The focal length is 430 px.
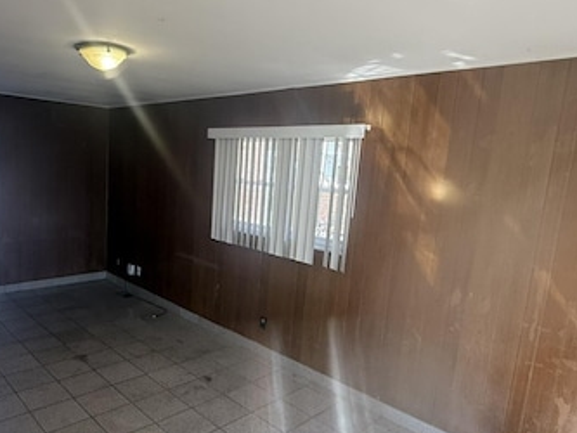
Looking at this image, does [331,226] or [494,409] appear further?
[331,226]

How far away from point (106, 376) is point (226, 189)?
195 cm

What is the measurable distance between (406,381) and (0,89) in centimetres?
472

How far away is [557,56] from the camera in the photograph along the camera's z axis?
245 cm

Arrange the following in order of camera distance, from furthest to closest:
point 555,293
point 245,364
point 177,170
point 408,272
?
1. point 177,170
2. point 245,364
3. point 408,272
4. point 555,293

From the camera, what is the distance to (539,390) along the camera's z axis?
2.58 meters

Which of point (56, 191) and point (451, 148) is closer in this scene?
point (451, 148)

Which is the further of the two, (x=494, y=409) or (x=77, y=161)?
(x=77, y=161)

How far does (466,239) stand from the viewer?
2789 millimetres

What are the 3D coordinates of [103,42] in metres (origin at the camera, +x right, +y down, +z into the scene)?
(-1.05, -0.97, 2.34)

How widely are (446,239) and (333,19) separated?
1554 mm

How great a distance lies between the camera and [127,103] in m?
5.03

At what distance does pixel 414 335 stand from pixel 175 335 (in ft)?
7.60

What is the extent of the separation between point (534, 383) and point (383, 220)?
4.15 ft

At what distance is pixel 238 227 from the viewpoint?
403 cm

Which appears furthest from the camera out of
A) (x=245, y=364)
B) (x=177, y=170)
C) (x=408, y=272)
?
(x=177, y=170)

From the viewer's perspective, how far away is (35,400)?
9.01 feet

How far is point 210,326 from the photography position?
4.35m

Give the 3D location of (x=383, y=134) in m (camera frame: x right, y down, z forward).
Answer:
(0.61, -0.55, 3.12)

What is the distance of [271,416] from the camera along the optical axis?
300 centimetres

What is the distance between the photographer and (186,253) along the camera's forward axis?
4564mm

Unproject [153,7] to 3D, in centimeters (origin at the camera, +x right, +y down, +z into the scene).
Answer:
(-59, -89, 183)

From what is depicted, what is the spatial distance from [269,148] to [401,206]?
1.27m
